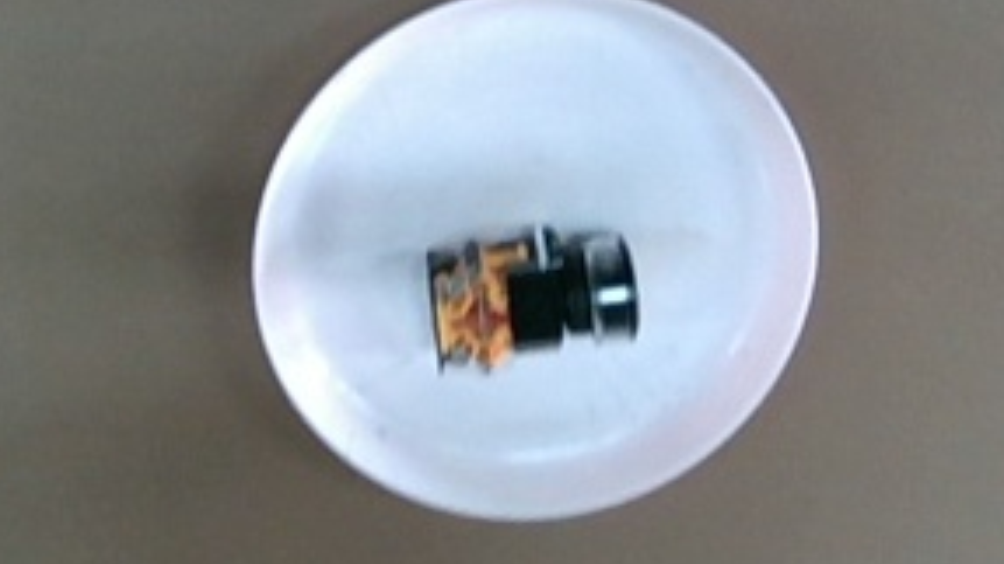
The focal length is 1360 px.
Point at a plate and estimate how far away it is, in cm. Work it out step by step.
Position in the image: (519, 106)
Opposite edges: (253, 252), (816, 252)
Apparent span = 816 - 253 = 563 px
True span ≈ 18.6 cm
Depth = focal length * true span / apparent span = 1360 * 18.6 / 563 = 44.9 cm
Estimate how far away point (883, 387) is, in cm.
49.1
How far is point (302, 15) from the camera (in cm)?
43.1
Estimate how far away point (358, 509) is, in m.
0.484
